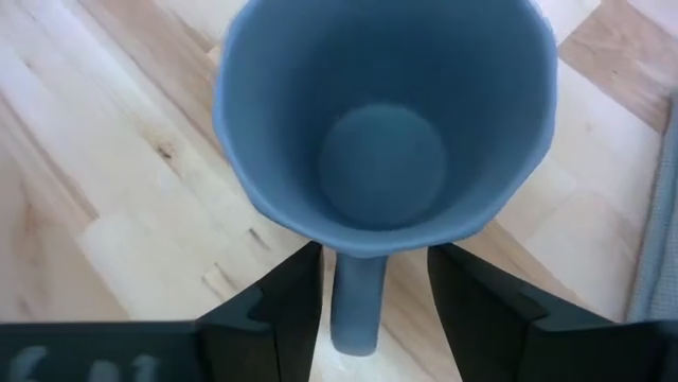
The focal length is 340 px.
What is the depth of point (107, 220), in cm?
20.0
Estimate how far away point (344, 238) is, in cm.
8.2
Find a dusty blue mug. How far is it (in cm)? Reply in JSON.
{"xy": [385, 100], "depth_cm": 14.5}
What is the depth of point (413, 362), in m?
0.166
